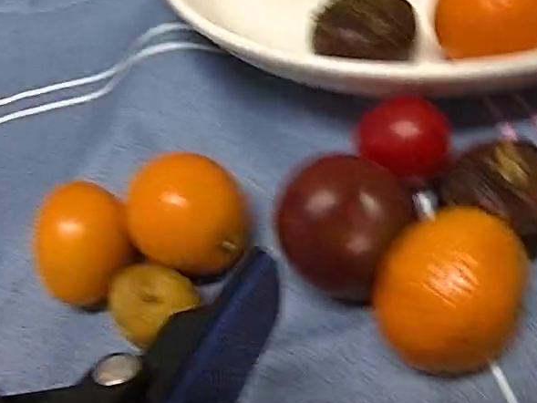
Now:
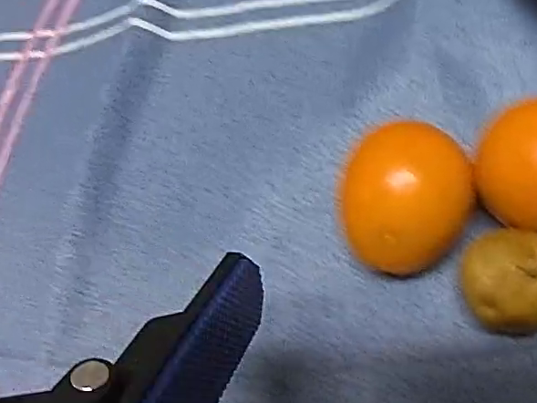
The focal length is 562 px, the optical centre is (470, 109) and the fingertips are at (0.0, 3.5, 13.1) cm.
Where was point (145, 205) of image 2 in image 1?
out of view
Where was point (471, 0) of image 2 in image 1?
[167, 74]
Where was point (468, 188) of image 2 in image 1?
[119, 233]
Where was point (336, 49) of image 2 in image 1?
[73, 127]
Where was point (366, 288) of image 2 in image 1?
[69, 320]
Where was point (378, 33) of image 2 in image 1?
[101, 111]
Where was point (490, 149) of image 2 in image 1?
[129, 200]
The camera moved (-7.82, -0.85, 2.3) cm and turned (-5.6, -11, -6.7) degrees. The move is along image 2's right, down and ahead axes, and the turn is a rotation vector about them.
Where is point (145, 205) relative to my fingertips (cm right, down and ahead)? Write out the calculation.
Same point in image 1: out of view, so can't triangulate
Depth ≈ 15.1 cm
Right of the camera ≈ -10.0 cm
Down from the camera ≈ 3.0 cm
From the fingertips = (right, down, depth) - fingertips = (-10.0, 3.0, 15.1) - (0.0, 3.5, 13.1) = (-10.0, -0.5, 2.0) cm
Between the fingers? no
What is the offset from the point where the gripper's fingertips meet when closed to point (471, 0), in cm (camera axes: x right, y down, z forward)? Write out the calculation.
Same point in image 1: (167, 74)
Lens distortion: too large to triangulate
Depth ≈ 20.0 cm
Right of the camera = (x - centre x) · depth / focal length = (471 - 470) · 20.0 / 562 = 0.0 cm
Down from the camera = (y - centre y) · depth / focal length = (0 - 109) · 20.0 / 562 = -3.9 cm
From the fingertips = (right, down, depth) - fingertips = (0.0, -3.9, 20.0) - (0.0, 3.5, 13.1) = (0.0, -7.4, 6.9) cm
Between the fingers? no
